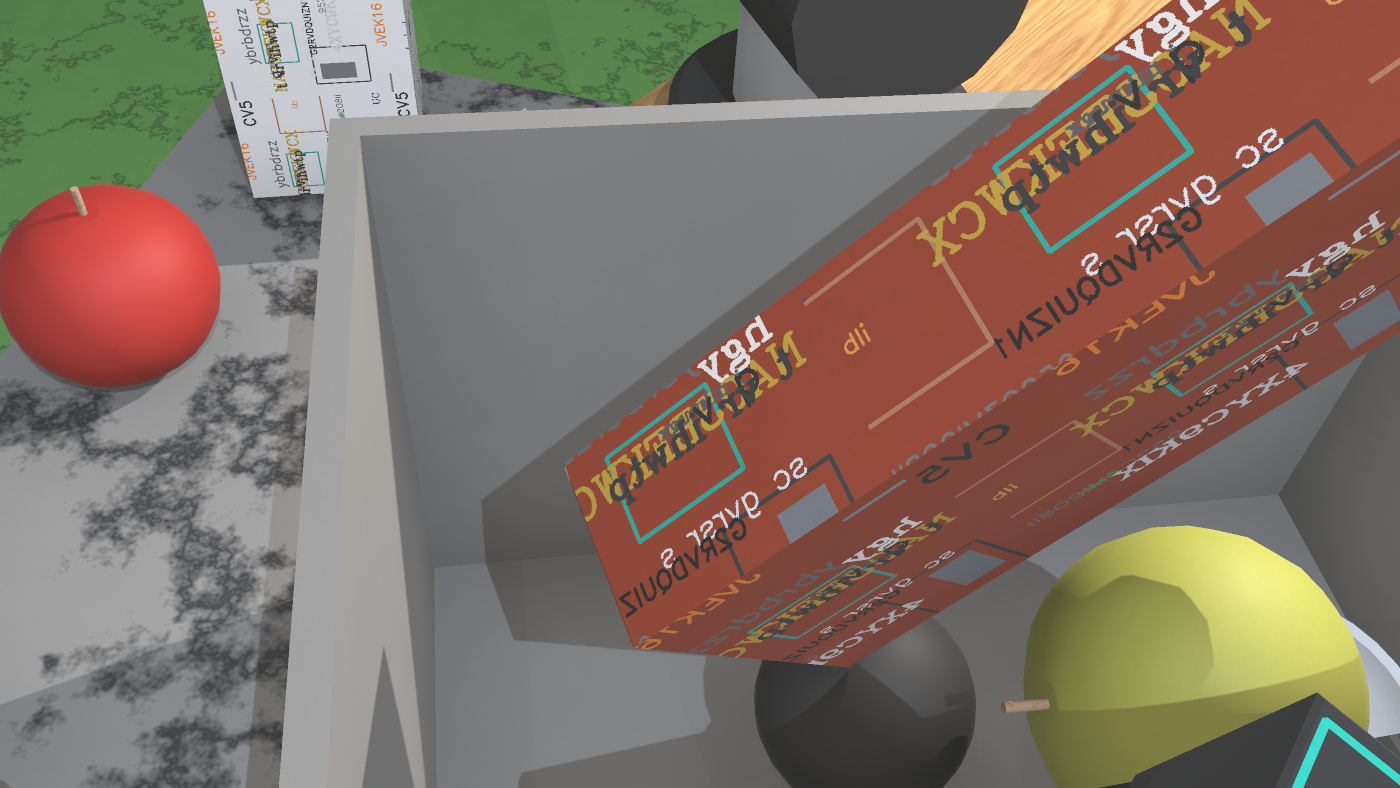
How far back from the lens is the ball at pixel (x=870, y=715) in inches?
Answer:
roughly 12.2 in
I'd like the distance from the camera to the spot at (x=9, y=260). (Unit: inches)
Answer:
roughly 16.5 in
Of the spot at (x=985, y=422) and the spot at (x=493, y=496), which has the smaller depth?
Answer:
the spot at (x=985, y=422)
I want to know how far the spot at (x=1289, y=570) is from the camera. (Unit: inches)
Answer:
roughly 10.9 in
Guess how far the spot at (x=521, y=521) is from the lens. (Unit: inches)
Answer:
roughly 15.7 in
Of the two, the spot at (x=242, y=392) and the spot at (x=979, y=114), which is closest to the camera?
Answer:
the spot at (x=979, y=114)
